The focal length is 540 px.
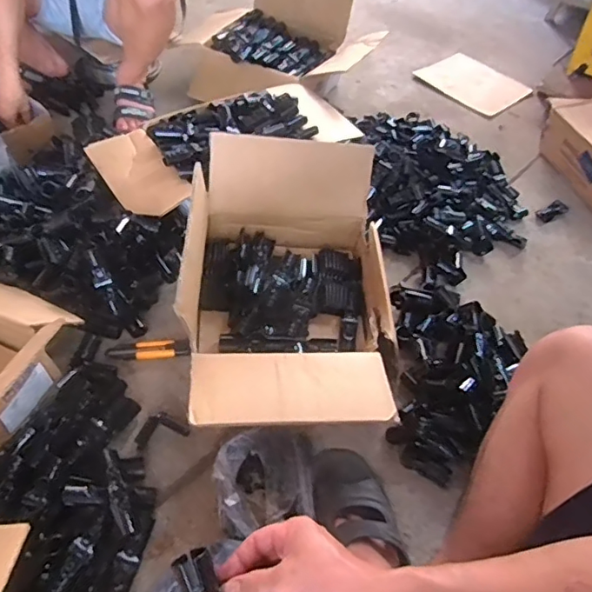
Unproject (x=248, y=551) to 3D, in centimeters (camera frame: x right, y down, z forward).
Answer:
(-4.4, 23.0, 49.0)

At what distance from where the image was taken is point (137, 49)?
1257 millimetres

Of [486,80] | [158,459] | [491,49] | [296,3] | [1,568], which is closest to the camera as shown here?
[1,568]

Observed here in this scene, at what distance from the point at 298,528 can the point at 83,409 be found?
490mm

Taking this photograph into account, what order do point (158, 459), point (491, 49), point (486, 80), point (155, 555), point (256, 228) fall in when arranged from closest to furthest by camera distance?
point (155, 555), point (158, 459), point (256, 228), point (486, 80), point (491, 49)

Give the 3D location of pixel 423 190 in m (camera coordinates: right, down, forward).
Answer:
(0.287, -0.238, 1.209)

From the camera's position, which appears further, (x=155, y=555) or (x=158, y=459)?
(x=158, y=459)

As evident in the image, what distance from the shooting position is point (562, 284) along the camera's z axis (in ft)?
3.819

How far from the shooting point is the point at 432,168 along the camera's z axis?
1254mm

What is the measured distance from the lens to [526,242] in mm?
1226

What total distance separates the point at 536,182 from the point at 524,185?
0.030m

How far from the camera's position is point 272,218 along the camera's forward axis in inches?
39.48

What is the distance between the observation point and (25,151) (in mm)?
1202

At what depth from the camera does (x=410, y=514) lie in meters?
0.841

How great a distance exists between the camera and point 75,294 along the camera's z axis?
93.7 cm

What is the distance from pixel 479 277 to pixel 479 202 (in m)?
0.199

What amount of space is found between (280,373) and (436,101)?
111.6cm

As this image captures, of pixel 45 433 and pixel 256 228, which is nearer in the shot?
pixel 45 433

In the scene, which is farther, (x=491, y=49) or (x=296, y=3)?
(x=491, y=49)

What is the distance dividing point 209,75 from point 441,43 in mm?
870

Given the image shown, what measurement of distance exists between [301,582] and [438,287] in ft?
2.413

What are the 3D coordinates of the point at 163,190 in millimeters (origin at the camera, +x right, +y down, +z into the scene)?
(-264, -211, 1065)

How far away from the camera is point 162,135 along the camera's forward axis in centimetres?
111.1
